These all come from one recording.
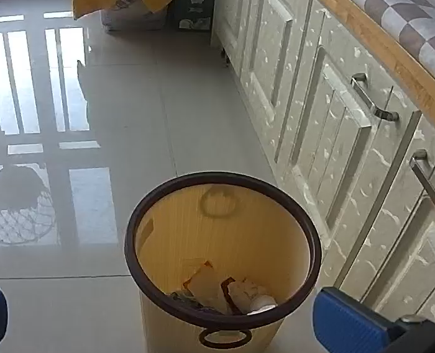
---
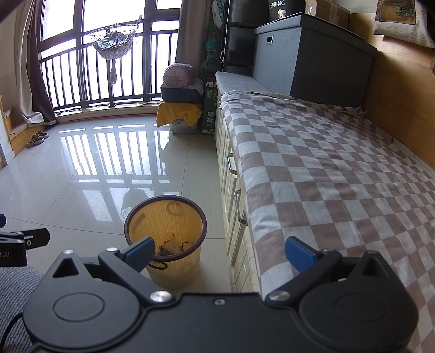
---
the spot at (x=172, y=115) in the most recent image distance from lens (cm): 142.7
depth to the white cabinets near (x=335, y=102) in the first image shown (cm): 69.3
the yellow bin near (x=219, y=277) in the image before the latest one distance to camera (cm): 77.1
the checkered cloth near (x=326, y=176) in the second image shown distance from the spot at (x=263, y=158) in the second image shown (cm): 11.0
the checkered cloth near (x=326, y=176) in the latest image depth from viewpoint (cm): 30.3
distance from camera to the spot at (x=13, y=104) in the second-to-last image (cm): 119.0
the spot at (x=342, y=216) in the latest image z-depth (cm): 23.3
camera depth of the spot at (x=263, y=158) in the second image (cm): 31.8
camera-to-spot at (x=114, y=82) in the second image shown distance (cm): 127.4
